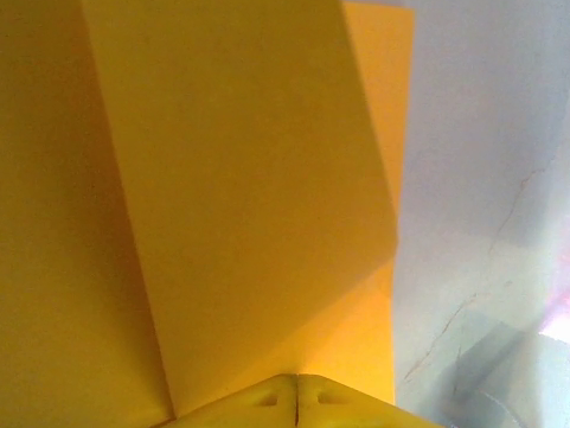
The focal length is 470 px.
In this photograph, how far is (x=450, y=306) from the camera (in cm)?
14.3

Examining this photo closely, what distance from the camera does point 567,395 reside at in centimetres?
34.4

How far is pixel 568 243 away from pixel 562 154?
0.212 ft

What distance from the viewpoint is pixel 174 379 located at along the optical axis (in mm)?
72

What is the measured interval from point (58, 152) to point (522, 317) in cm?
20.6

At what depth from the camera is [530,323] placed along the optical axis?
0.706 feet

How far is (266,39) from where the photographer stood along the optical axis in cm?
6.9

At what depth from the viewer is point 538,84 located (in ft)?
0.502

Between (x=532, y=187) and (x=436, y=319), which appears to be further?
(x=532, y=187)

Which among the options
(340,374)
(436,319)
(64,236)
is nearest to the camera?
(64,236)

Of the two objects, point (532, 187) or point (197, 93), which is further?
point (532, 187)

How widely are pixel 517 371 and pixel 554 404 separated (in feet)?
0.427

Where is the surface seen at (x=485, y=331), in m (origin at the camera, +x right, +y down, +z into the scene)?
(0.075, 0.044, 0.172)

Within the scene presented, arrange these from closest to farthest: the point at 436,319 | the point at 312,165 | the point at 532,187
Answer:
the point at 312,165 → the point at 436,319 → the point at 532,187

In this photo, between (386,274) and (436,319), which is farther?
(436,319)

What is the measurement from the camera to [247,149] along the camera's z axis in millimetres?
71

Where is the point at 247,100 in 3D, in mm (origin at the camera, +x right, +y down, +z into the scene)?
(-6, -17, 69)

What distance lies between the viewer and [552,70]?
15.9 cm

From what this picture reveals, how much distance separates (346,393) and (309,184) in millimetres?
37

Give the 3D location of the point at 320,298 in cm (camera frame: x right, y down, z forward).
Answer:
(0.7, 1.7, 9.4)

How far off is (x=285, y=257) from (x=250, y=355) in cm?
1.9

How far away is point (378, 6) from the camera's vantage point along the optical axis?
8.7cm

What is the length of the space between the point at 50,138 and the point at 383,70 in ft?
0.207
